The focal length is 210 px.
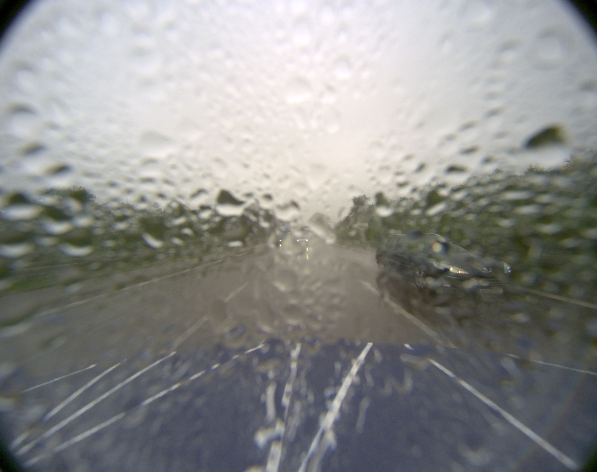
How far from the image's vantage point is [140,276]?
9.96 metres

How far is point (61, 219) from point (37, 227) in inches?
383

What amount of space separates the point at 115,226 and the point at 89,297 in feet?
275

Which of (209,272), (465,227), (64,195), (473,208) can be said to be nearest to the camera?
(465,227)

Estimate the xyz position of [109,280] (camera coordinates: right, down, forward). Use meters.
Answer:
(-8.33, 1.84, 9.20)

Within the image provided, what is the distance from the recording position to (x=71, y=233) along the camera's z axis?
4196 cm

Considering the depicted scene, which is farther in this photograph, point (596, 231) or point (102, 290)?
point (102, 290)

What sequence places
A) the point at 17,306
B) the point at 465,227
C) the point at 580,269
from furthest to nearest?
the point at 465,227
the point at 17,306
the point at 580,269

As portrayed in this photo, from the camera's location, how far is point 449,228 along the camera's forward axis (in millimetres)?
10501

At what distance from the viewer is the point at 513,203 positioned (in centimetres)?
2867

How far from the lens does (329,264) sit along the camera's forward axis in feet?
37.9

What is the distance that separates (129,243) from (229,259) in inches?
345

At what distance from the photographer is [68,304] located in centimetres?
575

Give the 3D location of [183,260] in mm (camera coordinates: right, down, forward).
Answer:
(-9174, 1715, 16501)

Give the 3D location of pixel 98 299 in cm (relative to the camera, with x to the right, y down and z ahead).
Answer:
(-595, 182, 618)

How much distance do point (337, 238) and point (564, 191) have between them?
2809 centimetres

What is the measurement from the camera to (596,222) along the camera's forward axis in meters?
5.22

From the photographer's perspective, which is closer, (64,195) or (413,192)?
(413,192)

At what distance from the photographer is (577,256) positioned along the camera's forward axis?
538 centimetres

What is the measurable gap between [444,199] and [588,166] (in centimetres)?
2542

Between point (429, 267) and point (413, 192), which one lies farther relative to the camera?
point (413, 192)

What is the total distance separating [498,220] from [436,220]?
5.80 m

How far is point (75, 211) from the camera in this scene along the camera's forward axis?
79.9 meters
